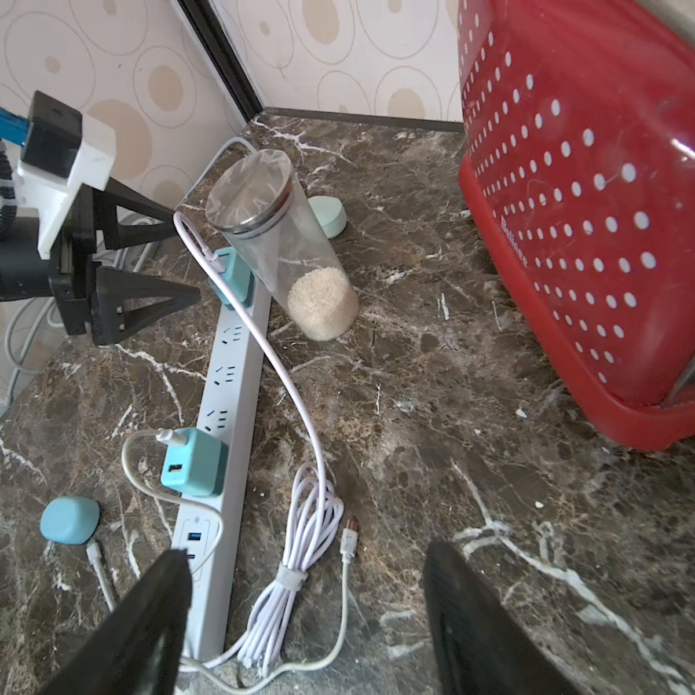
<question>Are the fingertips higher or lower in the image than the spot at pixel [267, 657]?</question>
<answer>Higher</answer>
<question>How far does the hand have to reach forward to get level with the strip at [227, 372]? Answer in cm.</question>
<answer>25.7 cm</answer>
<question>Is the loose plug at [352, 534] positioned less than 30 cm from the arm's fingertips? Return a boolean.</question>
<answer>True</answer>
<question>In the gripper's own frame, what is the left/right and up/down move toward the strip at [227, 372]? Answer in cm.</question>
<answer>Left: 7.6 cm; down: 9.8 cm</answer>
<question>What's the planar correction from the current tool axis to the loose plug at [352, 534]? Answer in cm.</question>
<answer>Right: 3.2 cm; down: 14.8 cm</answer>
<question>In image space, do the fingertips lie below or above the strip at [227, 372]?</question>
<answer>Below</answer>
